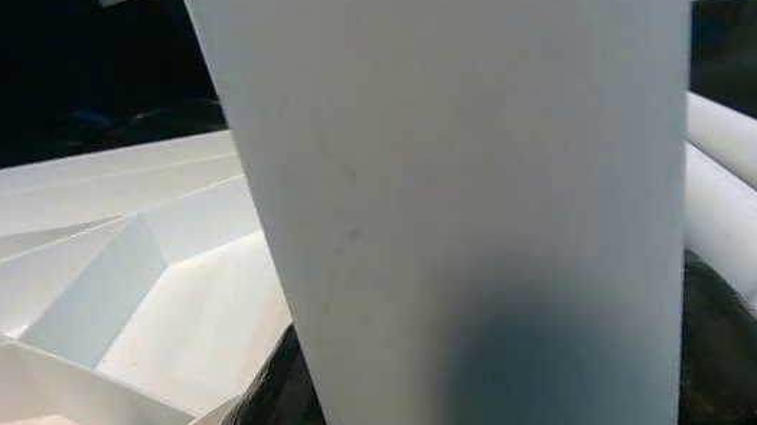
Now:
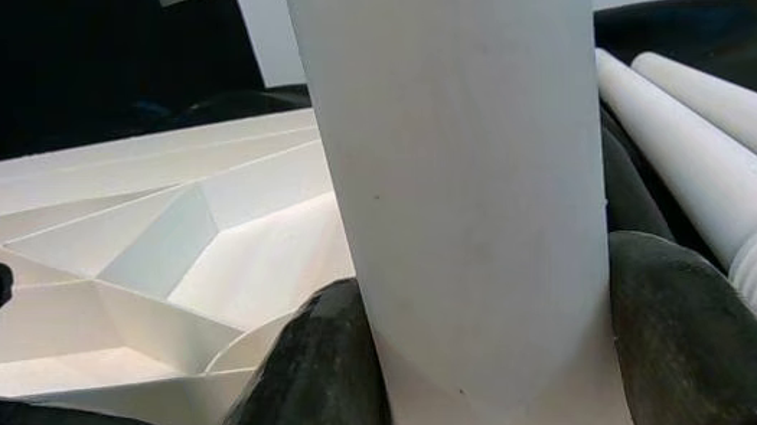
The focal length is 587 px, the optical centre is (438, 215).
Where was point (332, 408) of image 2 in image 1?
on the gripper
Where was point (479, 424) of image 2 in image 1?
out of view
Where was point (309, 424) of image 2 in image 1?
on the gripper
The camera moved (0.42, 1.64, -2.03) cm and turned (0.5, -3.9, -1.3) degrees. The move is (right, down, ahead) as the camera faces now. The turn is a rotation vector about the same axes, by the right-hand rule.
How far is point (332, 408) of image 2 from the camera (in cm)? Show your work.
In image 1: it moves with the camera, so can't triangulate
Depth ≈ 6.9 cm
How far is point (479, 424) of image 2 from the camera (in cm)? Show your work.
In image 1: out of view, so can't triangulate
Depth ≈ 7.9 cm
